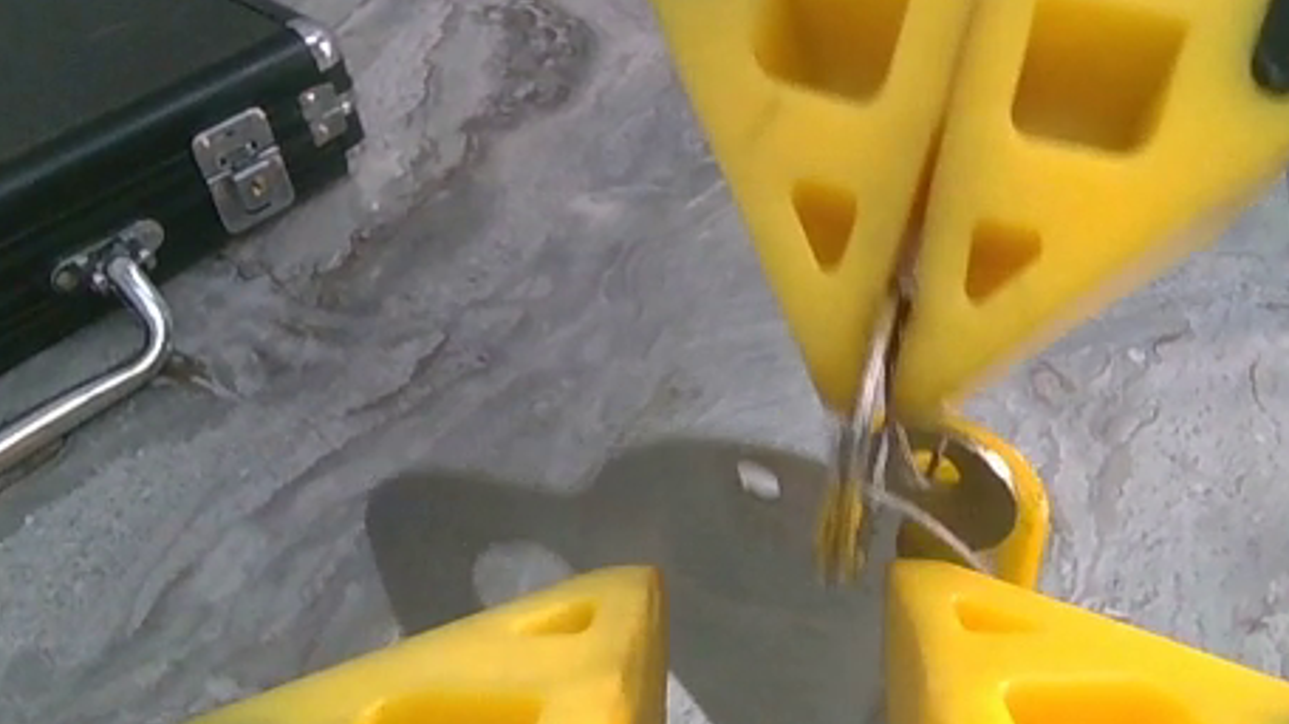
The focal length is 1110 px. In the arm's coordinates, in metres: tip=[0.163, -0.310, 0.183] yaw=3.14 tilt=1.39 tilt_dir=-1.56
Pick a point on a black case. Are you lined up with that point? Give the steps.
Black case: pixel (7, 179)
Spot straight below the gripper: below the picture
Error right in the picture ≈ -0.232 m
Error up in the picture ≈ 0.215 m
Picture right, in the arm's axes = (cos(yaw), sin(yaw)) = (cos(3.14), sin(3.14)) = (-1.000, 0.002)
Picture up, in the arm's axes = (-sin(yaw), cos(yaw)) = (-0.002, -1.000)
Move = error right × picture right + error up × picture up = -0.232 × (-1.000, 0.002) + 0.215 × (-0.002, -1.000) = (0.232, -0.215) m
Goal = tip + move = (0.163, -0.310) + (0.232, -0.215) = (0.395, -0.525) m
Distance to move = √(0.232² + (-0.215)²) = 0.316 m
Lined up (within 0.02 m)? 0.316 ≥ 0.02, so no
